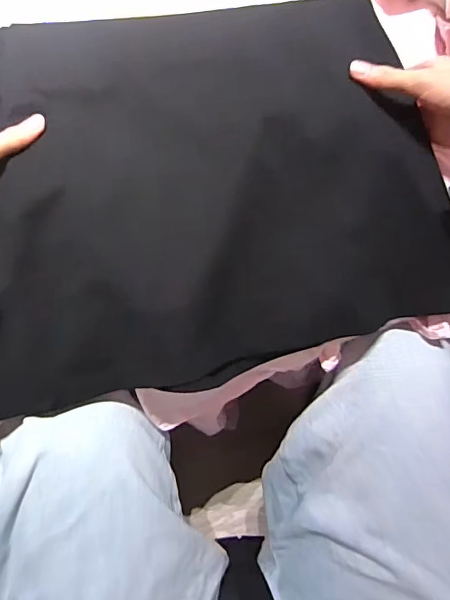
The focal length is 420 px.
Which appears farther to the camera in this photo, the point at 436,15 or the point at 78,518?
the point at 436,15

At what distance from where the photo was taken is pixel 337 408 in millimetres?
434

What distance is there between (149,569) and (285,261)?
26.4cm

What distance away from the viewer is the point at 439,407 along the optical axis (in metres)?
0.395

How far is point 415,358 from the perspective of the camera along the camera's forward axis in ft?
1.322

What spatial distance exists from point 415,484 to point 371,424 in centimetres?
5.2

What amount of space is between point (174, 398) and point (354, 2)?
461 mm

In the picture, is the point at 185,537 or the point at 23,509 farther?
the point at 185,537

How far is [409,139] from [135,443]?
0.363m

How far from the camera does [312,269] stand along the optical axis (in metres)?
0.357

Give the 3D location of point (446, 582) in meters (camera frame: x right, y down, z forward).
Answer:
(0.169, 0.208, 0.406)

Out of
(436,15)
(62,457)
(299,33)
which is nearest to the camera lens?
(62,457)

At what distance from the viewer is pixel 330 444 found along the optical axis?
0.439 m

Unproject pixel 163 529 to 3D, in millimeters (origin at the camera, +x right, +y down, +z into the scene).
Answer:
(-54, 178, 397)

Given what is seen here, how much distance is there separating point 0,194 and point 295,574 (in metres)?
0.471

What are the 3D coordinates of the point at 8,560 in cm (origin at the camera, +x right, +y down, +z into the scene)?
(-17.8, 20.1, 38.8)

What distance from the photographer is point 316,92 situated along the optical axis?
37.5cm

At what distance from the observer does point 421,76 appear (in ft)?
1.129

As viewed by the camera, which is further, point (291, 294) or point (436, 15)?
point (436, 15)

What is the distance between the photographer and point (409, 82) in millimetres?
350

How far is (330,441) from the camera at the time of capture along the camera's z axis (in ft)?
1.440

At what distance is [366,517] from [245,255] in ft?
0.805

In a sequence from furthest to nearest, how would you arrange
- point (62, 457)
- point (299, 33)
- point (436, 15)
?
1. point (436, 15)
2. point (299, 33)
3. point (62, 457)
